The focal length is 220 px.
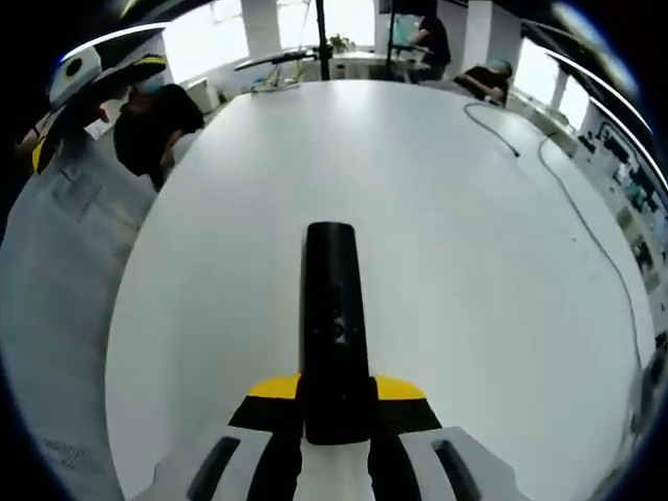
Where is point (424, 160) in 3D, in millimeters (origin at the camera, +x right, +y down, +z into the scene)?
(115, -117, 252)

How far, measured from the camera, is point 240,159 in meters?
0.269

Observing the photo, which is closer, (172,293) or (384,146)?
(172,293)

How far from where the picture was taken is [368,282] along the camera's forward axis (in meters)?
0.158

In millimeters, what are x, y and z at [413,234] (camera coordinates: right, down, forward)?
(69, -15, 183)

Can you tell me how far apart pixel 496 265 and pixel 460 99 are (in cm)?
67.8

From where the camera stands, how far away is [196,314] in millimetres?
147

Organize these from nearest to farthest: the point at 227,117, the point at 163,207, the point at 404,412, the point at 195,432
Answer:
the point at 404,412, the point at 195,432, the point at 163,207, the point at 227,117

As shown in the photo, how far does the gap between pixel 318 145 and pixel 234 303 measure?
228 millimetres

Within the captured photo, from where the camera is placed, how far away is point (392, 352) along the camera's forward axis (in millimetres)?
128

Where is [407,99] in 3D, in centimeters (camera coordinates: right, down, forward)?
(17.7, -37.6, 42.8)

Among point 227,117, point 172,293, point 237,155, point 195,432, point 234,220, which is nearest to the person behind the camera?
point 195,432

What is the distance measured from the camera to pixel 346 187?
220 millimetres

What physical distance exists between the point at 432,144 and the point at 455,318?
0.262 metres

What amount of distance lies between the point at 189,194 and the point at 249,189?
9.3 cm

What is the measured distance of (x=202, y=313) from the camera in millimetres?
147

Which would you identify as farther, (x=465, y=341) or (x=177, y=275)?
(x=177, y=275)

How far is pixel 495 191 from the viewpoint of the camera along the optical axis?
222 millimetres

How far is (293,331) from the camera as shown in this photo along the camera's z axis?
0.140 meters

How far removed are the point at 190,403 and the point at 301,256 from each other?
147mm

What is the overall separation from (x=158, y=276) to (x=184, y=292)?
4.7cm

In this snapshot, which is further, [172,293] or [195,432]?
[172,293]

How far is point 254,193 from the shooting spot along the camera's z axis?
22.3 cm
